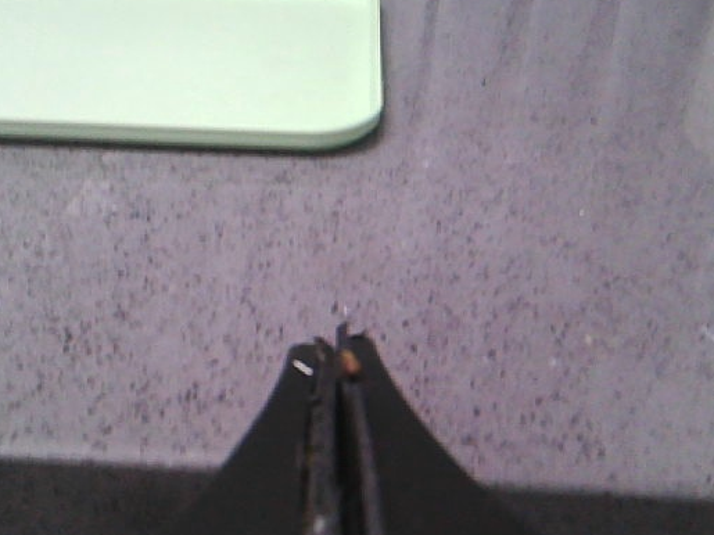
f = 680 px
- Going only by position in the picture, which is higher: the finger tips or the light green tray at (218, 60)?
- The light green tray at (218, 60) is higher in the picture.
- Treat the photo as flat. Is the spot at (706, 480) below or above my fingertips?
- The spot at (706, 480) appears below the fingertips in the photo.
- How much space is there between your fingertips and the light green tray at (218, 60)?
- I estimate 32.4 centimeters.
